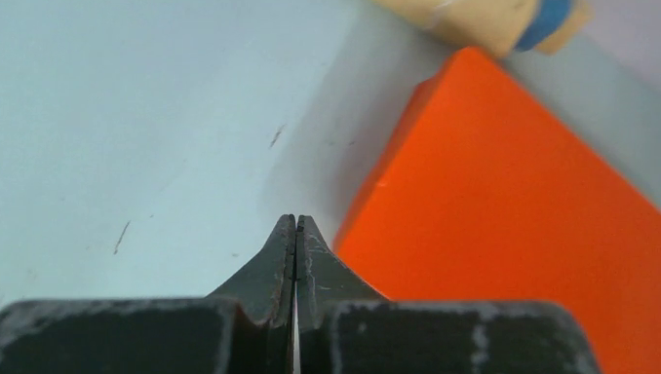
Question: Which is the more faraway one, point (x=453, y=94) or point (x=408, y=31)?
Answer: point (x=408, y=31)

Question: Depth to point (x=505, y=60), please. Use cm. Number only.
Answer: 43.9

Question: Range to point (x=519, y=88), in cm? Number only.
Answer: 35.1

